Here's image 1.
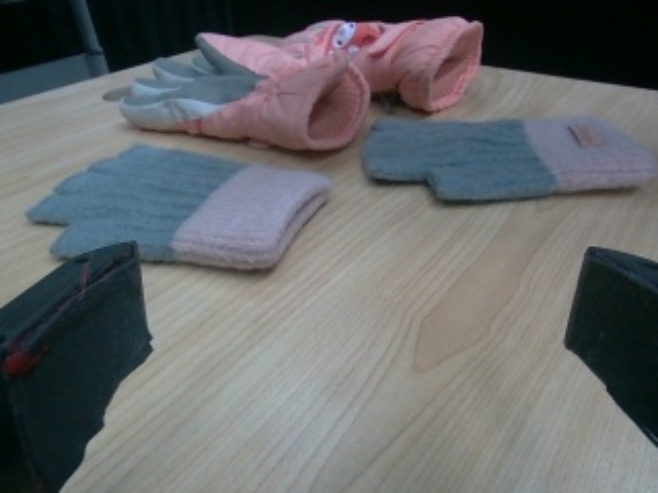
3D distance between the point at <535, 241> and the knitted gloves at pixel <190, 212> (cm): 17.0
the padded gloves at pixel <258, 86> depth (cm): 30.0
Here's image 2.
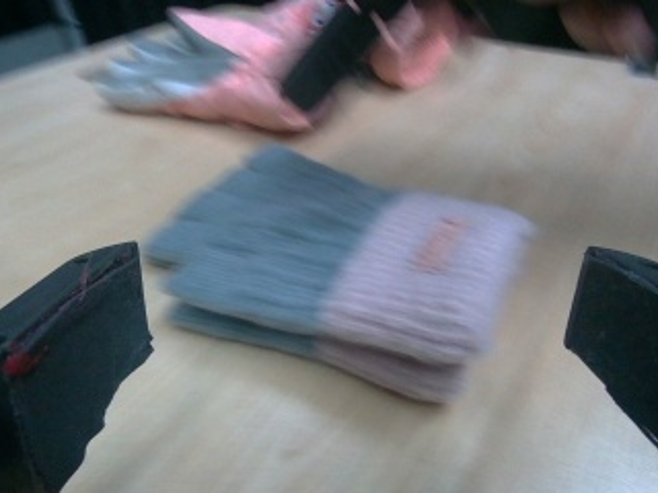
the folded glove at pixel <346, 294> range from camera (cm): 15.8
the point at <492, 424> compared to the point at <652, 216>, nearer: point at <492, 424>
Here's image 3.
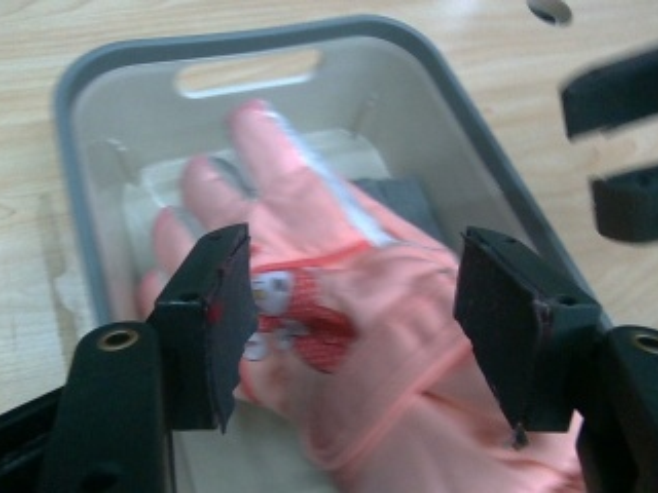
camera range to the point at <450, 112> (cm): 24.1
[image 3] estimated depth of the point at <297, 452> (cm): 22.3
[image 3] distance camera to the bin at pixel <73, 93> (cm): 19.1
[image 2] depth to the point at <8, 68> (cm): 127.6
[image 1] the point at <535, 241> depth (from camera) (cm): 21.6
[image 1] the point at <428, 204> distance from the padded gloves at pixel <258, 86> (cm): 14.4
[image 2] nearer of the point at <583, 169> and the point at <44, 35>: point at <583, 169>
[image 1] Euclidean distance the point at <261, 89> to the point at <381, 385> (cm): 21.7
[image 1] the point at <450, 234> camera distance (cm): 22.2
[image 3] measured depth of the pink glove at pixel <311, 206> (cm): 15.8
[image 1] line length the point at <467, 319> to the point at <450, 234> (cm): 5.7
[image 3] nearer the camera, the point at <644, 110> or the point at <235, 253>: point at <235, 253>
